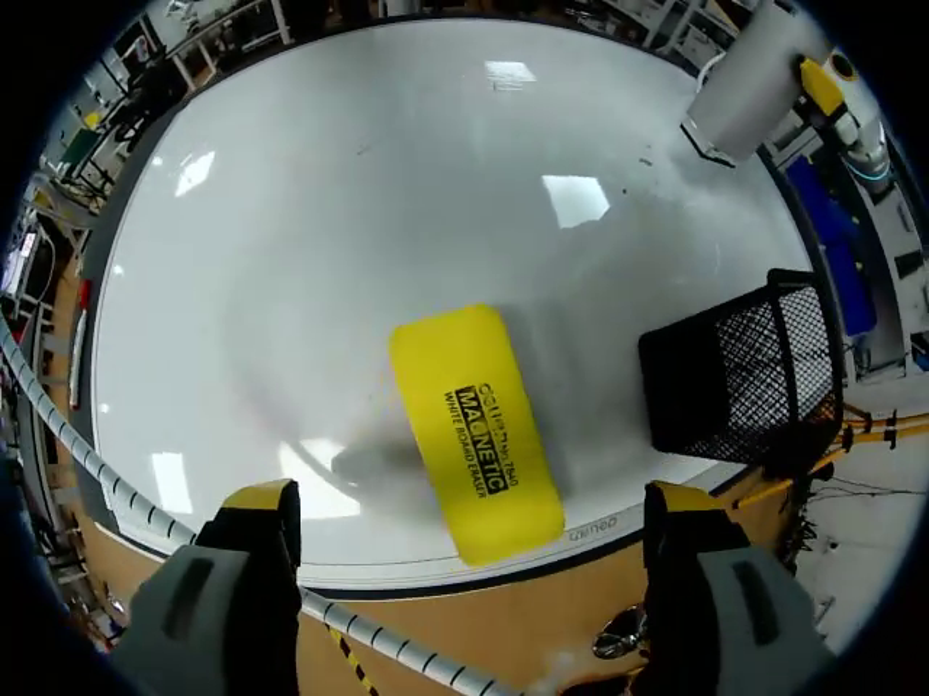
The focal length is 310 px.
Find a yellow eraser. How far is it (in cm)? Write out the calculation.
Location: (469, 412)
Edge pixels: (422, 451), (531, 417)
Apparent span = sqrt((531 - 422)^2 + (451 - 417)^2) = 114 px
Real span: about 4.7 cm
Depth = focal length * real span / apparent span = 310 * 4.7 / 114 = 12.8 cm
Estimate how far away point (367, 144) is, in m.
0.17
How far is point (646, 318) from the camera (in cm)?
16.3
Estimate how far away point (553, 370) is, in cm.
15.4
